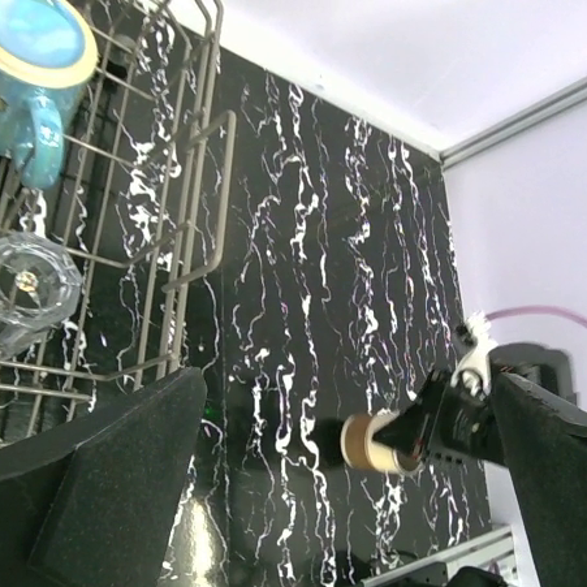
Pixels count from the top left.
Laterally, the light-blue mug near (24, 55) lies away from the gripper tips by 22.2 cm left.
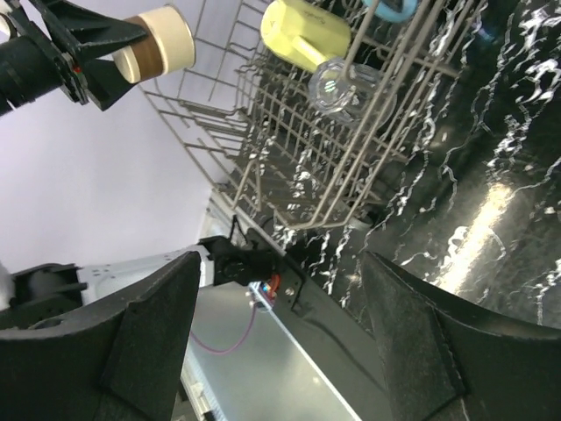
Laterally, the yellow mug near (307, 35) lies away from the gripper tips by 3.5 cm right.
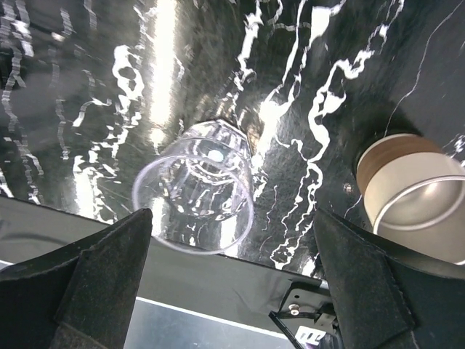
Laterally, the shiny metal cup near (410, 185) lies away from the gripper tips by 11.1 cm right.
